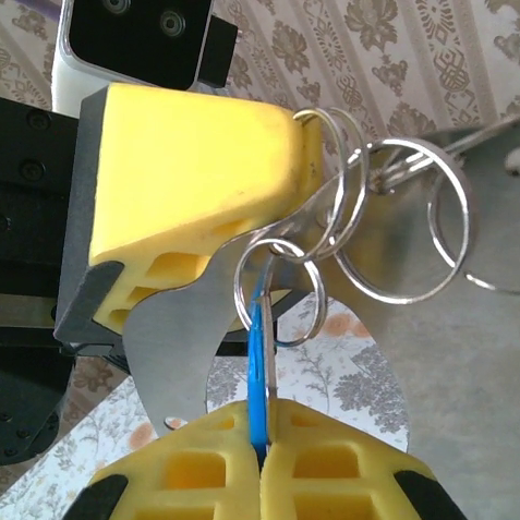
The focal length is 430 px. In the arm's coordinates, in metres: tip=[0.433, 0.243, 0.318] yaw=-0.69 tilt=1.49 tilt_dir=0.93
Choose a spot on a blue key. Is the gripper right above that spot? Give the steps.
Blue key: at (257, 348)
Spot straight below the gripper: (259, 423)
Error right in the picture ≈ 0.012 m
Error up in the picture ≈ -0.005 m (measured parallel to the ground, though from here the point appears above the landing spot)
Picture right, in the arm's axes = (cos(yaw), sin(yaw)) = (cos(-0.69), sin(-0.69)) = (0.771, -0.637)
Picture up, in the arm's axes = (-sin(yaw), cos(yaw)) = (0.637, 0.771)
Move = error right · picture right + error up · picture up = 0.012 · (0.771, -0.637) + (-0.005) · (0.637, 0.771) = (0.006, -0.011) m
New position = tip + move = (0.433, 0.243) + (0.006, -0.011) = (0.439, 0.232) m
Length of the move = √(0.006² + (-0.011)²) = 0.013 m
Lined up (within 0.02 m)? 0.013 < 0.02, so yes
